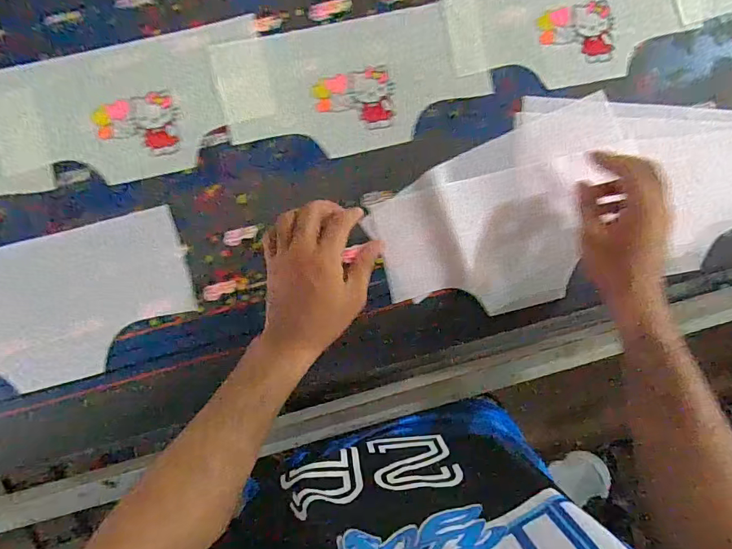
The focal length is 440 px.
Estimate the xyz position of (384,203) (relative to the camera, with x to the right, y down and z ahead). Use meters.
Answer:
(0.022, -0.075, 0.493)

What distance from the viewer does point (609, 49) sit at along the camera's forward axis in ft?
1.676

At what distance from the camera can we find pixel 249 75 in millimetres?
497

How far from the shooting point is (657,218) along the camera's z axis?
0.406m

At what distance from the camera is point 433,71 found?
504 millimetres

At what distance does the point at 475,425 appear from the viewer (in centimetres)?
47.4

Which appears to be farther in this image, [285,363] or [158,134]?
[158,134]

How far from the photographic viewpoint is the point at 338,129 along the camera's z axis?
497mm

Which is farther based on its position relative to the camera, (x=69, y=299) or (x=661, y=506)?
(x=69, y=299)

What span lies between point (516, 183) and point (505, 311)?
14.2cm

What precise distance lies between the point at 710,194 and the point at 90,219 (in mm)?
688

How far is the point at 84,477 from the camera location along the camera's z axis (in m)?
0.481

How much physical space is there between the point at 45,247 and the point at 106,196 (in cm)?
8.2

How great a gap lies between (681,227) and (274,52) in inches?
19.59

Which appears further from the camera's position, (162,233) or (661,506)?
(162,233)

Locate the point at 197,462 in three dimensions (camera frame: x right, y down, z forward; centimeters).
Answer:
(-13.4, 15.1, 34.7)

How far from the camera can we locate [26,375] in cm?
48.1

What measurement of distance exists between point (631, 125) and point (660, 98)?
47mm

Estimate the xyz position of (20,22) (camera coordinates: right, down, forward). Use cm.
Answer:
(-35.2, -25.5, 49.6)

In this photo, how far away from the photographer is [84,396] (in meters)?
0.487

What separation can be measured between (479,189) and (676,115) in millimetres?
249
